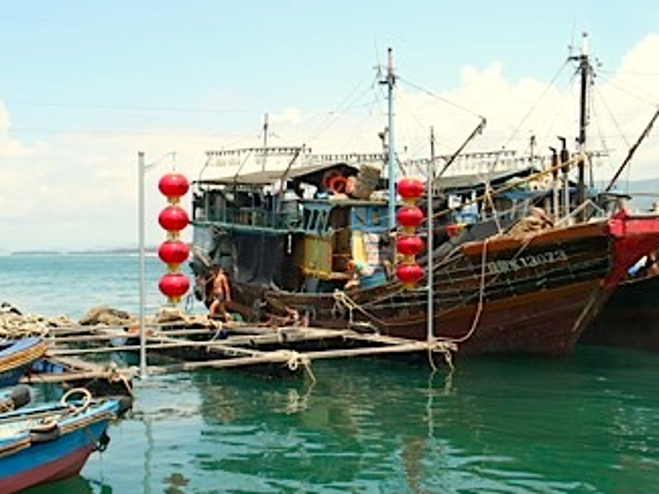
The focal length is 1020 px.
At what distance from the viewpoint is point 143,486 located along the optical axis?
446 inches

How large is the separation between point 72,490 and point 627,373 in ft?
42.0

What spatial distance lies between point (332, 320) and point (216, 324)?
345cm

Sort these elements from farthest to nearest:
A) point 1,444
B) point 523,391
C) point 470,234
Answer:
1. point 470,234
2. point 523,391
3. point 1,444

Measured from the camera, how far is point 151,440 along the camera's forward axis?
46.6 feet

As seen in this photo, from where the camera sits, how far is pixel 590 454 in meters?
12.8

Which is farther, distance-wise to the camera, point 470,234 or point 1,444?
point 470,234

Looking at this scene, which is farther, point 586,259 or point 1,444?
point 586,259

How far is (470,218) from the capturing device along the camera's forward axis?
26.1 m

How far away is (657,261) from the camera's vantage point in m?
22.7

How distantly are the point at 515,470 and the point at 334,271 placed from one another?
42.1 feet

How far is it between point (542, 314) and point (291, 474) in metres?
9.99

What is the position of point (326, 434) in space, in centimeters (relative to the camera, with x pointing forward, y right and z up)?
(1448, -4, -265)

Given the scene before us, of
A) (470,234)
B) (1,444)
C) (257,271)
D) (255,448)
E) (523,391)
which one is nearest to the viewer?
(1,444)

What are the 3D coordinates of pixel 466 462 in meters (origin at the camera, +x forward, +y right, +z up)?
(12.34, 1.66, -2.60)

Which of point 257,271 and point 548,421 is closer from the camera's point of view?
point 548,421

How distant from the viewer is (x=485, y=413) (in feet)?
51.6

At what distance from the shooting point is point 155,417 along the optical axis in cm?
1617

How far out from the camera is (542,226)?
20.4 meters

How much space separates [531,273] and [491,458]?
8.10 m

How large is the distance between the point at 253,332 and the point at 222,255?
9.24 metres

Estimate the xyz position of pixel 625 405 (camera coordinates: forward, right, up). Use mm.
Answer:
(16497, 4791, -2567)

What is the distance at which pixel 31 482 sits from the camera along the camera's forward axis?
10.2 meters
